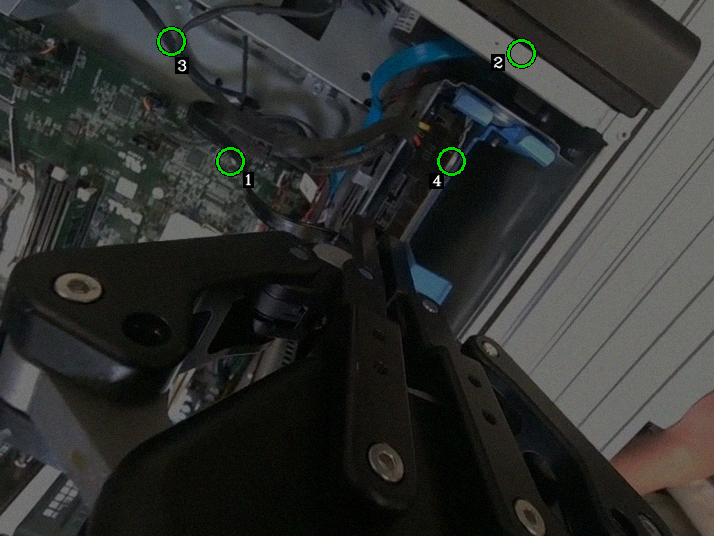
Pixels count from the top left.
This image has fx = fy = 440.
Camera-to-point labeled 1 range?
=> Maybe 12.6in.
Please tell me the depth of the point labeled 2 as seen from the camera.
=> Somewhere near 6.3in.
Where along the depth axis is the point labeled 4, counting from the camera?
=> Looks like 7.7in.
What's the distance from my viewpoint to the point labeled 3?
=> Roughly 11.9in from the viewpoint.
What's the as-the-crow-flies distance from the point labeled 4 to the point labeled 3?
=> They're about 8.9in apart.
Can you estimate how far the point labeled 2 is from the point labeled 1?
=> Just about 8.7in.
